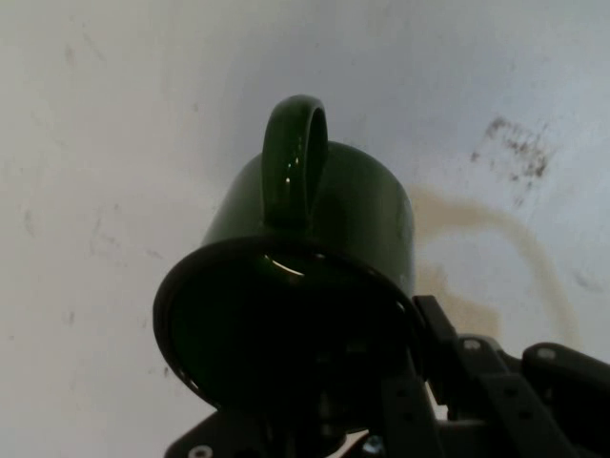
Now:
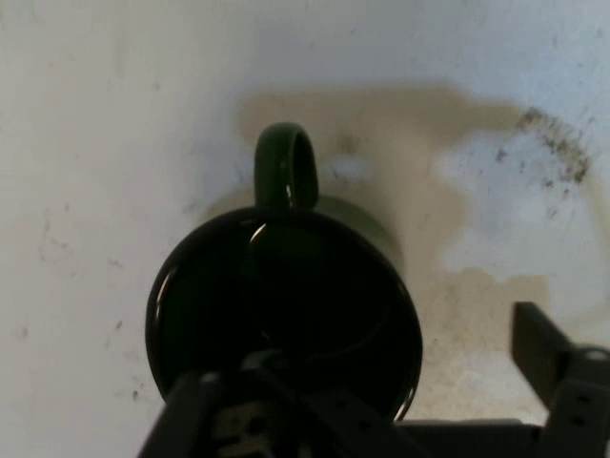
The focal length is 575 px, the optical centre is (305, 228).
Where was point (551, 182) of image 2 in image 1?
[516, 177]
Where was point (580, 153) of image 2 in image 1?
[539, 152]
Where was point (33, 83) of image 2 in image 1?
[96, 105]
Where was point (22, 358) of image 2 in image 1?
[66, 341]
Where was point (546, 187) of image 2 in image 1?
[513, 181]
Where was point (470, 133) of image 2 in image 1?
[449, 138]
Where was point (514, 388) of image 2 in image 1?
hidden
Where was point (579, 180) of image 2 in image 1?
[539, 175]
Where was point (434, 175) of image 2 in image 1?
[421, 173]
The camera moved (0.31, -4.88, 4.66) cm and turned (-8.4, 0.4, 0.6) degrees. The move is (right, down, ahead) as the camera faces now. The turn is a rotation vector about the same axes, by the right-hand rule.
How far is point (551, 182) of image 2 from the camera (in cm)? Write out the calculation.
In image 1: (516, 177)
Lens distortion: small
Corrected for the turn = (516, 177) rotated by (8.4, -0.4, -0.6) degrees = (516, 88)
Shift in y = 88 - 182 = -94 px
Pixels from centre = 88 - 228 = -140 px
Depth = (focal length * move down - pixels from centre * move ahead) / shift = (575 * (-4.88) - (-140) * 4.66) / (-94) = (-2806 - (-652.4)) / (-94) = -2153.6 / (-94) = 22.9 cm
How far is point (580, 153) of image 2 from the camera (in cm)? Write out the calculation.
In image 1: (539, 152)
Lens distortion: small
Corrected for the turn = (539, 152) rotated by (8.4, -0.4, -0.6) degrees = (540, 62)
Shift in y = 62 - 153 = -91 px
Pixels from centre = 62 - 228 = -166 px
Depth = (focal length * move down - pixels from centre * move ahead) / shift = (575 * (-4.88) - (-166) * 4.66) / (-91) = (-2806 - (-773.56)) / (-91) = -2032.44 / (-91) = 22.3 cm
